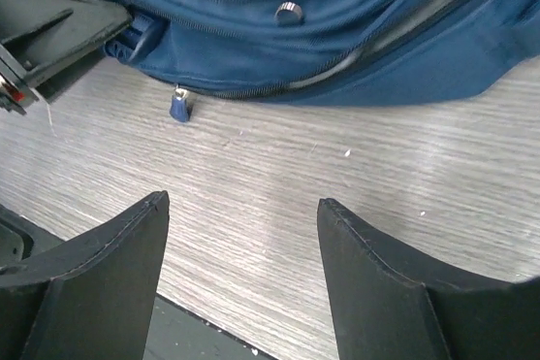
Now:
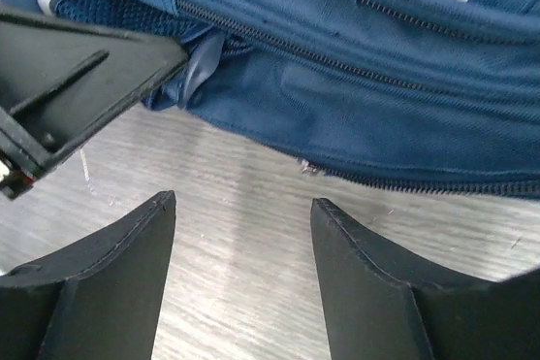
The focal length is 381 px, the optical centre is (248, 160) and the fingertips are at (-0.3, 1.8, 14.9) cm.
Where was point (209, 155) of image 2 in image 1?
[130, 100]
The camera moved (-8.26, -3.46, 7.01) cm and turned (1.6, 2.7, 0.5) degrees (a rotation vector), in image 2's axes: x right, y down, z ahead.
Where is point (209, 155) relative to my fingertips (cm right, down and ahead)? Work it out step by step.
In image 1: (130, 100)
Lens distortion: small
Corrected for the turn = (130, 100) rotated by (-1.6, -2.7, -0.5) degrees = (110, 111)
Disparity in x = 110 - 209 = -99 px
Pixels from centre = 110 - 248 = -138 px
Depth = (focal length * move right - pixels from centre * move ahead) / disparity = (381 * (-8.26) - (-138) * 7.01) / (-99) = (-3147.06 - (-967.38)) / (-99) = -2179.68 / (-99) = 22.0 cm
Right of the camera = (x - centre x) * depth / focal length = (209 - 248) * 22.0 / 381 = -2.3 cm
Down from the camera = (y - centre y) * depth / focal length = (155 - 160) * 22.0 / 381 = -0.3 cm
Offset = (right, down, depth) - fingertips = (-2.3, -0.3, 22.0) - (-0.3, 1.8, 14.9) = (-2.0, -2.1, 7.1) cm
Is that point where the fingertips would close? no
